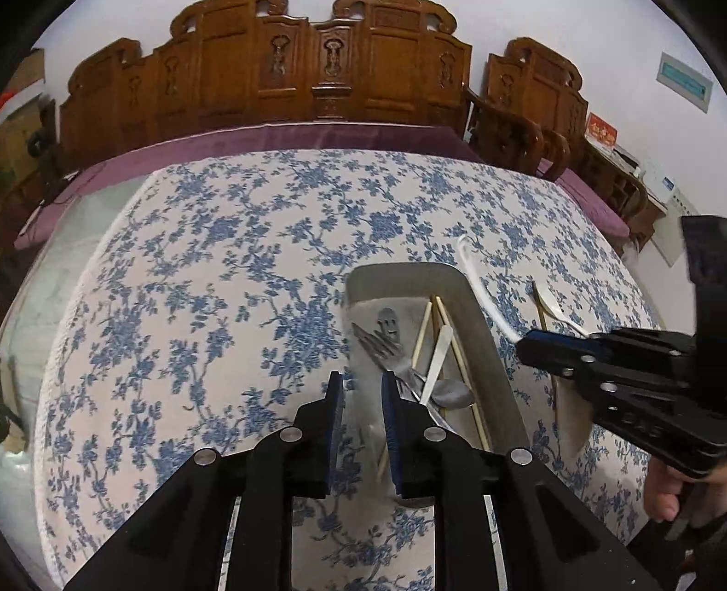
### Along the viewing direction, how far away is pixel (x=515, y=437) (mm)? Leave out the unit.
187

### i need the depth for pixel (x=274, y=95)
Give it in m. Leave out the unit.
0.906

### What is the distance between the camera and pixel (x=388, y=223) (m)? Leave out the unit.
0.397

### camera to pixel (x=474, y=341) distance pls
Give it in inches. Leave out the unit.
10.1

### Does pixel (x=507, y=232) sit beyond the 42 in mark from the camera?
Nope

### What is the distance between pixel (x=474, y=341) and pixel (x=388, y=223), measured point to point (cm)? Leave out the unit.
21.6

